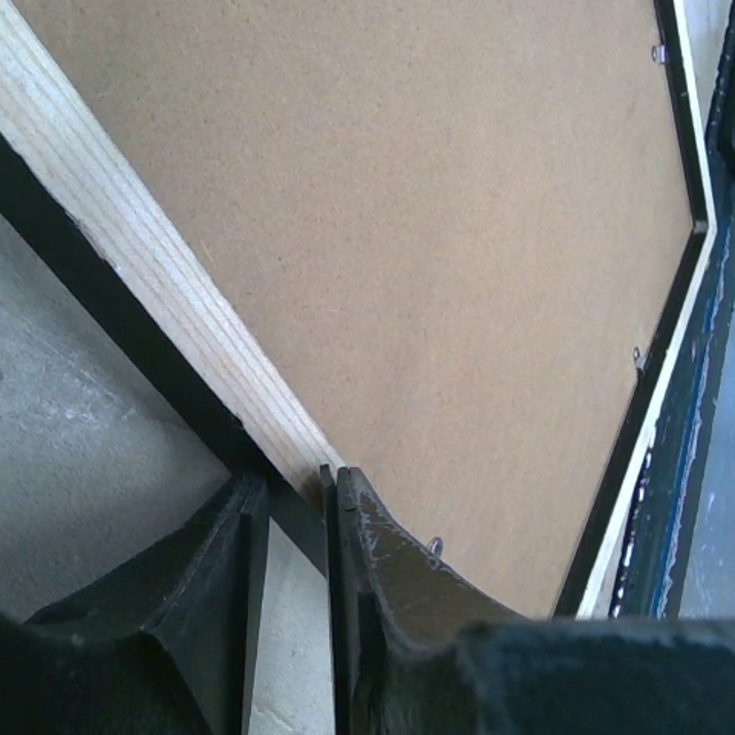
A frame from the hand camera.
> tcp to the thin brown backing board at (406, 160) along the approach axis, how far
Around 3.4 in to go.
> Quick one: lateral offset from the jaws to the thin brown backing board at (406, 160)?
Probably 1.1 in to the right.
